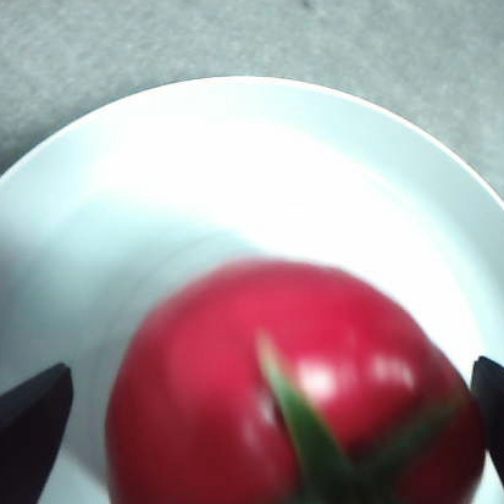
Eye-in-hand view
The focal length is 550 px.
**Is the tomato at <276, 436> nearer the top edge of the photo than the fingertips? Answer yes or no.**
no

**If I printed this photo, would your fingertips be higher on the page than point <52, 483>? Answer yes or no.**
yes

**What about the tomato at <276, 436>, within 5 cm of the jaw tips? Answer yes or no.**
yes

